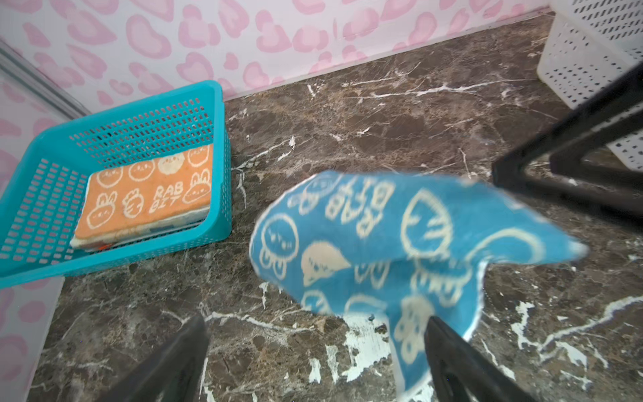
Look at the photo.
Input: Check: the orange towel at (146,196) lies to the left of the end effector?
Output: Yes
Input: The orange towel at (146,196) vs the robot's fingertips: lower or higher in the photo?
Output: Higher
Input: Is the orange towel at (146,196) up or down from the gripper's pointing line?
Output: Down
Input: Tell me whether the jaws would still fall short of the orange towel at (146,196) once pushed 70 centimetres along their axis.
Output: No
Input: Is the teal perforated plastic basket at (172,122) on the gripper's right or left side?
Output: Left
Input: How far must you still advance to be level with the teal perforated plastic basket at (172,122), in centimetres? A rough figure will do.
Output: 37 centimetres
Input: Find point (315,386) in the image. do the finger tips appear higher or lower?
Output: Higher
